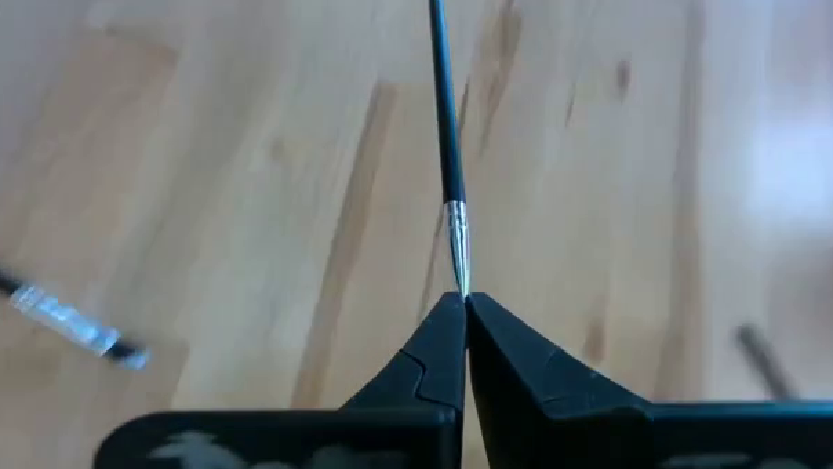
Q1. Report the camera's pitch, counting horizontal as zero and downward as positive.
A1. 75°

